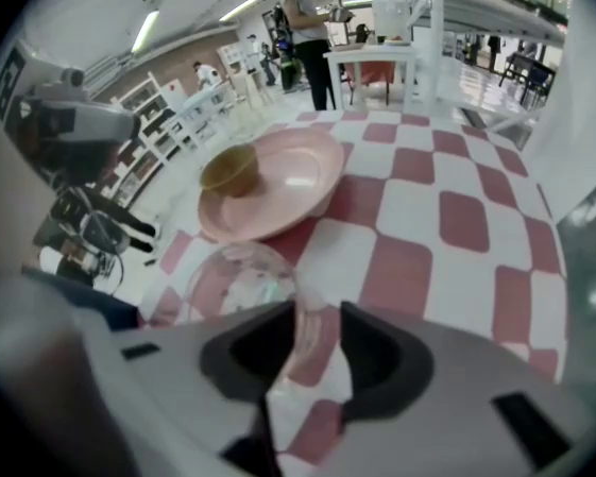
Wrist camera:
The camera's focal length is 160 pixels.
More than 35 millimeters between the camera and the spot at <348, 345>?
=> Yes.
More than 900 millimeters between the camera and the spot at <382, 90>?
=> Yes.
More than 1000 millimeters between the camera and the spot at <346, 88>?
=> Yes.
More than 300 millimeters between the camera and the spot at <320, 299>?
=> No.
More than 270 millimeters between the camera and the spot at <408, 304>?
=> No.
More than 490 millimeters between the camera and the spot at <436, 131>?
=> No.
